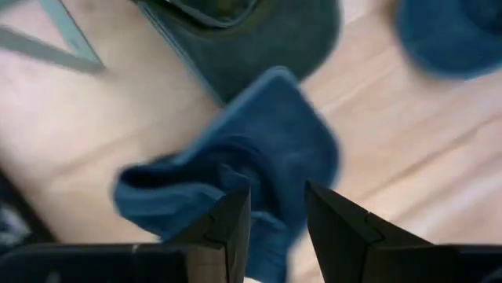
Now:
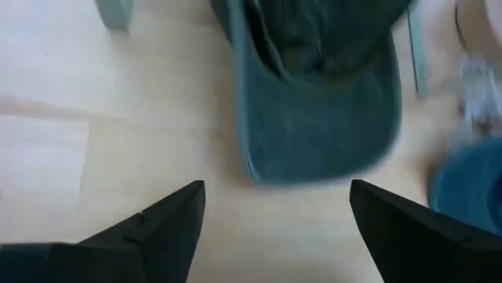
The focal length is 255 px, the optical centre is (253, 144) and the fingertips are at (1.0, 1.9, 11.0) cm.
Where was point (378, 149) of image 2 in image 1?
[331, 34]
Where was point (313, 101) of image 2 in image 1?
[260, 25]
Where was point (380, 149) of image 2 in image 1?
[332, 33]
